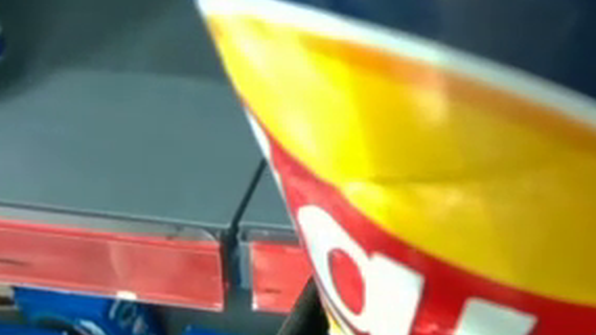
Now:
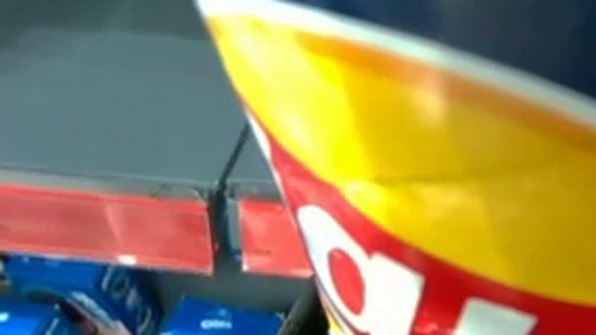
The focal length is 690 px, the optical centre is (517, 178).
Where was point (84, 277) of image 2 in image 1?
[93, 306]
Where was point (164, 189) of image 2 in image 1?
[176, 230]
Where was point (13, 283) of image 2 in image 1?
[23, 309]
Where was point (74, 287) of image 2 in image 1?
[82, 315]
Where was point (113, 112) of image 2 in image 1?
[130, 154]
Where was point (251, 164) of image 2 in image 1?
[263, 206]
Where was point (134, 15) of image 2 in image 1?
[152, 58]
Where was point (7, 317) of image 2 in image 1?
out of view
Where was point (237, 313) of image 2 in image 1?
out of view
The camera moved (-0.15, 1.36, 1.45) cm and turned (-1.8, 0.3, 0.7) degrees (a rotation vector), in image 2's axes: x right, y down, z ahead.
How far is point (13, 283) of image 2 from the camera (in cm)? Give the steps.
Match in image 1: (23, 309)
Lens distortion: too large to triangulate
Estimated depth ≈ 62.5 cm
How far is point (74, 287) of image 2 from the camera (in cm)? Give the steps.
Match in image 1: (82, 315)
Lens distortion: too large to triangulate
Estimated depth ≈ 62.1 cm
